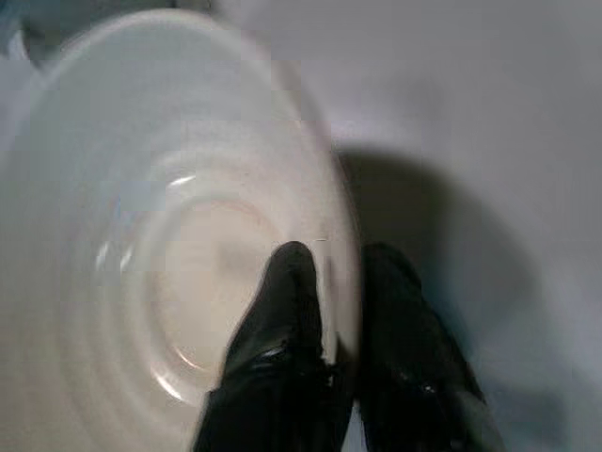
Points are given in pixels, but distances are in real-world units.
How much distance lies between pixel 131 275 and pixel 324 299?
115mm

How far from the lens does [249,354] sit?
0.211 ft

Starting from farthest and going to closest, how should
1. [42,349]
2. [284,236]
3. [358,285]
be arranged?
[42,349] > [284,236] > [358,285]

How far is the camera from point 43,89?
0.136 meters

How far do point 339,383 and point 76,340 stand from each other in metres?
0.137

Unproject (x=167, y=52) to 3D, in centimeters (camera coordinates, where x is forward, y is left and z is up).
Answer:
(11.6, 4.1, 5.2)

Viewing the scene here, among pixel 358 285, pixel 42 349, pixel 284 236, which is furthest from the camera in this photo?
pixel 42 349

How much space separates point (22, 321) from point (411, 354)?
160 millimetres

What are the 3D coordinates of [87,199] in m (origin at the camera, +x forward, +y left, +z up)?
(0.155, 0.088, 0.009)

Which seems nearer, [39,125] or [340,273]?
[340,273]

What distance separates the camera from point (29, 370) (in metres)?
0.149

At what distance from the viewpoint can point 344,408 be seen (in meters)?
0.064

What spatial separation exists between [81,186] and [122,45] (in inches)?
2.50

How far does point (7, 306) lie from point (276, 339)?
5.67 inches

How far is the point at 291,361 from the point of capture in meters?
0.061

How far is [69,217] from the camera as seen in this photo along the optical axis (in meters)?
0.157

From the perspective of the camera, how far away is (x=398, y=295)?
70mm

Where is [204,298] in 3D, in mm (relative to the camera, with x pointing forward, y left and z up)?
(140, 36, -28)

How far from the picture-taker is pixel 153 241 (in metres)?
0.155

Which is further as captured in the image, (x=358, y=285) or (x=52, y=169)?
(x=52, y=169)

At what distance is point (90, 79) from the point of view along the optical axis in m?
0.130

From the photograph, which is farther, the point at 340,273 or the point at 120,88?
the point at 120,88

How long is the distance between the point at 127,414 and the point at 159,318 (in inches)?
1.45
